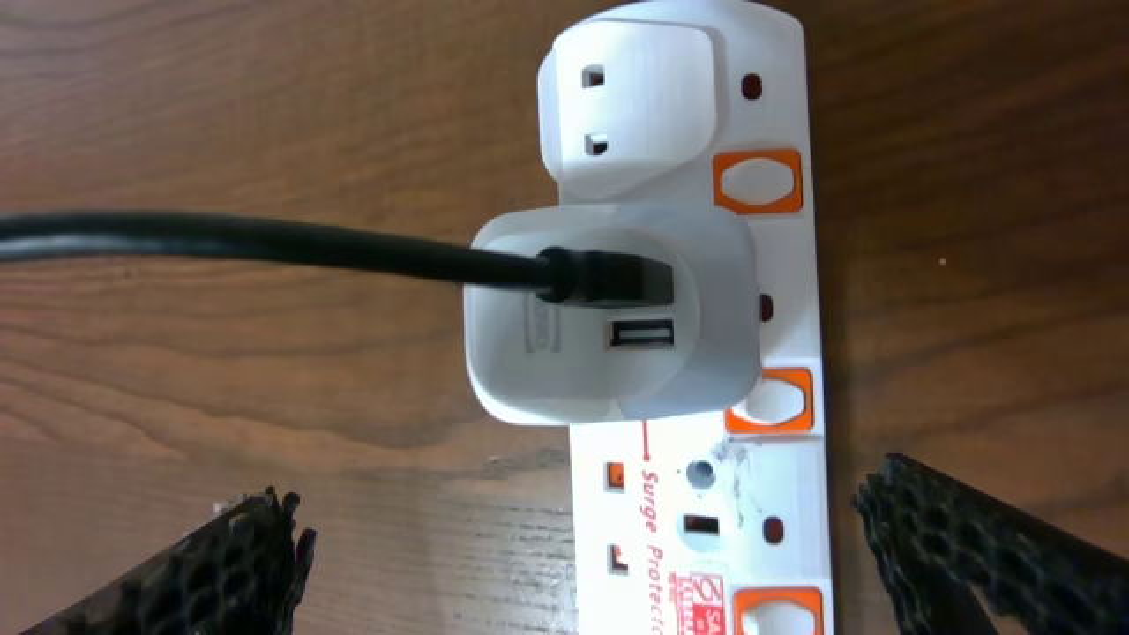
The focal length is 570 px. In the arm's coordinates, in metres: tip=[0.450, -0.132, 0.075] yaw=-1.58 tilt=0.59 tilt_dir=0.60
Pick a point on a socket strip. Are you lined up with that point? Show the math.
Socket strip: pixel (672, 78)
Spot straight below the gripper: (639, 459)
Gap right in the picture ≈ 0.010 m
Gap up in the picture ≈ 0.095 m
Picture right, in the arm's axes = (cos(yaw), sin(yaw)) = (cos(-1.58), sin(-1.58)) = (-0.009, -1.000)
Picture up, in the arm's axes = (-sin(yaw), cos(yaw)) = (1.000, -0.009)
Move = gap right × picture right + gap up × picture up = 0.010 × (-0.009, -1.000) + 0.095 × (1.000, -0.009) = (0.095, -0.011) m
Goal = tip + move = (0.450, -0.132) + (0.095, -0.011) = (0.545, -0.143) m
Distance to move = √(0.095² + (-0.011)²) = 0.096 m
Lined up (within 0.02 m)? 0.096 ≥ 0.02, so no
